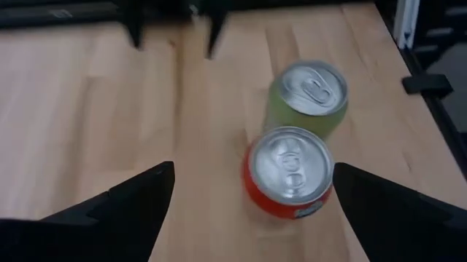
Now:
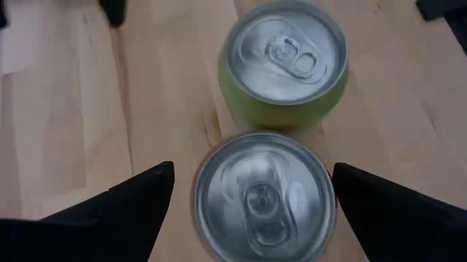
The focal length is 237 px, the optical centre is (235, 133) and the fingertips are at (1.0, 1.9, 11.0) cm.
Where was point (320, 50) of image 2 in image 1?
[332, 89]
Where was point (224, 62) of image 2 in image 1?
[274, 88]
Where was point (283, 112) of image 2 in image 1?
[307, 121]
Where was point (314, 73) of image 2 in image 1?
[327, 100]
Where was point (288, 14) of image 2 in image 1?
[315, 67]
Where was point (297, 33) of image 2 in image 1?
[319, 78]
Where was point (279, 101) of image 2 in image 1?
[306, 112]
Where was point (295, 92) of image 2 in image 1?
[316, 110]
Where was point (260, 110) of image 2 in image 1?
[293, 116]
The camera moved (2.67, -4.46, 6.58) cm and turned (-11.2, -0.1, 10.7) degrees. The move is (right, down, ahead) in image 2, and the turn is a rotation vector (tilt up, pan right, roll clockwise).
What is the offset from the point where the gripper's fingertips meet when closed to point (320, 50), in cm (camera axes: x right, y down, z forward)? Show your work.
In image 1: (332, 89)
Lens distortion: small
With the camera's turn undone = (332, 89) rotated by (11.2, 0.1, -10.7) degrees = (324, 20)
Parallax in y = 20 − 50 = -30 px
Pixels from centre = 20 − 133 = -113 px
Depth = (focal length × move down − pixels from centre × move ahead) ÷ parallax = (237 × (-4.46) − (-113) × 6.58) ÷ (-30) = (-1057.02 − (-743.54)) ÷ (-30) = -313.48 ÷ (-30) = 10.4 cm
Right of the camera = (x − centre x) × depth ÷ focal length = (320 − 235) × 10.4 ÷ 237 = 3.7 cm
Down from the camera = (y − centre y) × depth ÷ focal length = (50 − 133) × 10.4 ÷ 237 = -3.6 cm
Offset = (right, down, depth) − fingertips = (3.7, -3.6, 10.4) − (1.0, 1.9, 11.0) = (2.7, -5.5, -0.6) cm
Between the fingers? no
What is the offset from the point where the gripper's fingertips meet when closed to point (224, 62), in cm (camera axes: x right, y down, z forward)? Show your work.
In image 1: (274, 88)
Lens distortion: small
With the camera's turn undone = (274, 88) rotated by (11.2, 0.1, -10.7) degrees = (263, 31)
Parallax in x = 263 − 224 = 39 px
Pixels from centre = 263 − 235 = 28 px
Depth = (focal length × move right − pixels from centre × move ahead) ÷ parallax = (237 × 2.67 − 28 × 6.58) ÷ 39 = (632.79 − 184.24) ÷ 39 = 448.55 ÷ 39 = 11.5 cm
Right of the camera = (x − centre x) × depth ÷ focal length = (224 − 235) × 11.5 ÷ 237 = -0.5 cm
Down from the camera = (y − centre y) × depth ÷ focal length = (62 − 133) × 11.5 ÷ 237 = -3.4 cm
Offset = (right, down, depth) − fingertips = (-0.5, -3.4, 11.5) − (1.0, 1.9, 11.0) = (-1.5, -5.3, 0.5) cm
Between the fingers? no
